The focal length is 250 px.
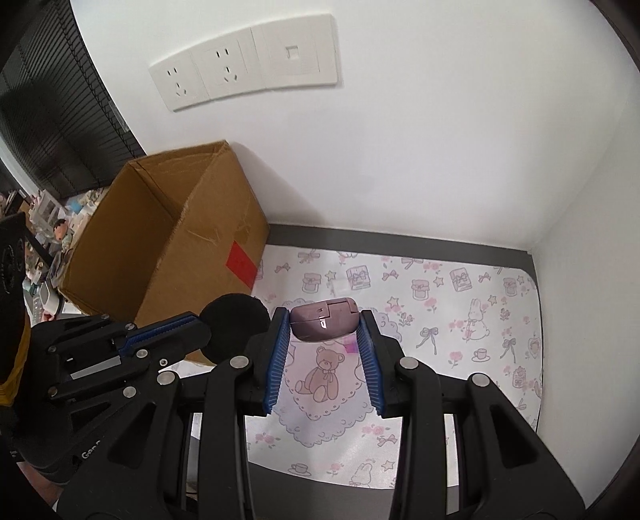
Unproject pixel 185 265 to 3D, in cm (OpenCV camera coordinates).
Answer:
(-15.2, 1.4, 25.4)

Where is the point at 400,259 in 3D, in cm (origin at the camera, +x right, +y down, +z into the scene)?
(14.7, 1.0, 42.7)

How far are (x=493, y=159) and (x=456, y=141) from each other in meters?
0.064

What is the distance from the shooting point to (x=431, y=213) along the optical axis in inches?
15.12

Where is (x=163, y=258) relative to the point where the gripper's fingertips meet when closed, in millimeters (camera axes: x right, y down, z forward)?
(-160, -32, 89)

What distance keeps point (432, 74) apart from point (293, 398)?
1.531 ft

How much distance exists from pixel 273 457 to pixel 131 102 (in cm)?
61.7

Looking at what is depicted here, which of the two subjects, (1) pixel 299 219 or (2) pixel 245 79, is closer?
(2) pixel 245 79

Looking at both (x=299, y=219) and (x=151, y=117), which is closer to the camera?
(x=151, y=117)

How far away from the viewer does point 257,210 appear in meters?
0.431

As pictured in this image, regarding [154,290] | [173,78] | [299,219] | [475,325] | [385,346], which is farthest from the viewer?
[299,219]

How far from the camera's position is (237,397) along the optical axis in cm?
6.5

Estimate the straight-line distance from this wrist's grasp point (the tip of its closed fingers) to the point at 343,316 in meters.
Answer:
0.023

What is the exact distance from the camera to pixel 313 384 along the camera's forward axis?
1.123ft

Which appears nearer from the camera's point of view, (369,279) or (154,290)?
(154,290)

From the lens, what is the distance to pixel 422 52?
0.172m

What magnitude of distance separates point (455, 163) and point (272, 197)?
312 mm

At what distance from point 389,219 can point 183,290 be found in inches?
13.66

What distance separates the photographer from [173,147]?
0.353 meters

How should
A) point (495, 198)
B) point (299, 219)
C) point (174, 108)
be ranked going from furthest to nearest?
point (299, 219) → point (495, 198) → point (174, 108)

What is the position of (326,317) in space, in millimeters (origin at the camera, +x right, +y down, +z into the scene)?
(4, 29, 110)

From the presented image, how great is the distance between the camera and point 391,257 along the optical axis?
432mm

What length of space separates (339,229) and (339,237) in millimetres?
19

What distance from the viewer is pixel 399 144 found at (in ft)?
0.944

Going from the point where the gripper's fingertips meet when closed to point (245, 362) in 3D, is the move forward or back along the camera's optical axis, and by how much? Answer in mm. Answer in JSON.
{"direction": "back", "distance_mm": 50}

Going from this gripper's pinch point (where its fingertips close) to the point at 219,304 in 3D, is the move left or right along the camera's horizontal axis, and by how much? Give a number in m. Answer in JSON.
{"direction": "left", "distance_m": 0.064}

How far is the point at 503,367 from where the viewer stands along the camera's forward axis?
11.66 inches
